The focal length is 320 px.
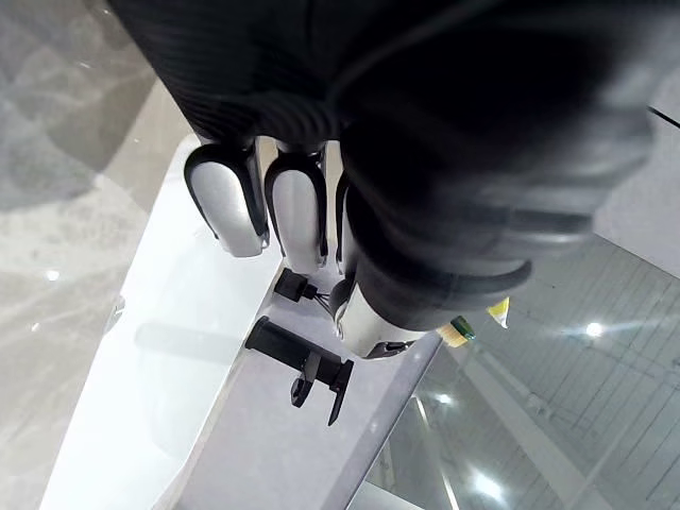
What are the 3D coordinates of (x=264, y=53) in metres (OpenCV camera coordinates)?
(-0.016, -0.041, 0.061)

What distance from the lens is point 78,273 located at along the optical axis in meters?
0.111

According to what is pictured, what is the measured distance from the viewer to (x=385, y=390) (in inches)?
24.09

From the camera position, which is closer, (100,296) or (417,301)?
(417,301)

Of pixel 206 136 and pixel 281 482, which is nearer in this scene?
pixel 206 136

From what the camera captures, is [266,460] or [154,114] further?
[266,460]

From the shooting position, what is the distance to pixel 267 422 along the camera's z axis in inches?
24.00

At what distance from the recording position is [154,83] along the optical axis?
101 millimetres

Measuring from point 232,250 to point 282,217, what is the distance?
0.095ft

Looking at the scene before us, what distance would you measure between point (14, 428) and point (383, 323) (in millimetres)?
138

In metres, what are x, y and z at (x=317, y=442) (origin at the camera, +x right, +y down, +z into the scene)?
(-0.062, 0.339, 0.622)

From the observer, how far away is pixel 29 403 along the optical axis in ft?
0.380

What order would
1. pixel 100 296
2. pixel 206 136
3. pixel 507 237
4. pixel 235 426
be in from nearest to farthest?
pixel 507 237 < pixel 206 136 < pixel 100 296 < pixel 235 426

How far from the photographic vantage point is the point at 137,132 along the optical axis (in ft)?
0.348

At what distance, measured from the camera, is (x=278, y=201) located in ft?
0.320

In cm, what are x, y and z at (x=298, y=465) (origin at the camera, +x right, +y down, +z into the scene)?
(-10.0, 38.8, 62.9)

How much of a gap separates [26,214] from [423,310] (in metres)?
0.104

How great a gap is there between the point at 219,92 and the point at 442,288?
6.6cm

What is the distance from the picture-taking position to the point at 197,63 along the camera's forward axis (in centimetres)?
6.3

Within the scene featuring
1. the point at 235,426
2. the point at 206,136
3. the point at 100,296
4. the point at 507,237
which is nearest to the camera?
the point at 507,237

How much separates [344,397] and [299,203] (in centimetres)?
57.8

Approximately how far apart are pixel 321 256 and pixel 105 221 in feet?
0.250

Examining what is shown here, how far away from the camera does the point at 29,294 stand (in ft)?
0.306
